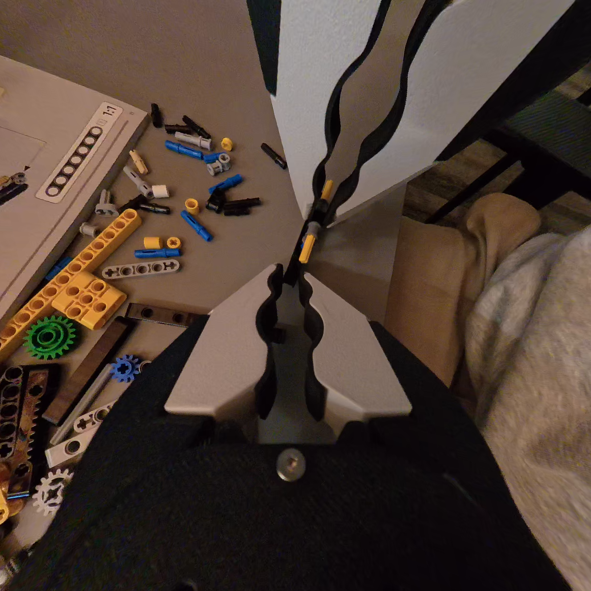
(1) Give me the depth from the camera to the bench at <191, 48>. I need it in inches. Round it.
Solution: 8 inches.
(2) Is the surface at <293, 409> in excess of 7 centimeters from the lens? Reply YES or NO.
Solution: YES.
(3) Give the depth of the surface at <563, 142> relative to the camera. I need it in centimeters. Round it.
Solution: 24 centimeters.
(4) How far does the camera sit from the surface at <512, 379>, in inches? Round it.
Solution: 5 inches.
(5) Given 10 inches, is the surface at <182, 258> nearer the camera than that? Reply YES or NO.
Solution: YES.
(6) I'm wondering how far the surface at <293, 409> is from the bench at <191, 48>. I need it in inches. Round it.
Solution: 11 inches.
